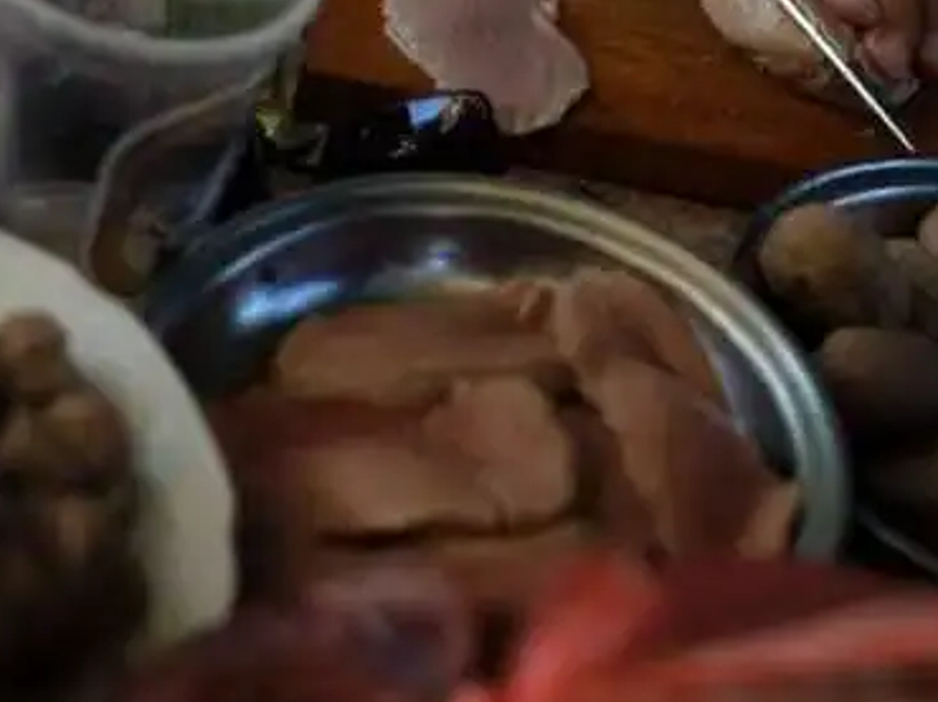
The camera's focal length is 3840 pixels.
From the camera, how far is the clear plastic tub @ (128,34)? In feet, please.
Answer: approx. 3.9 feet
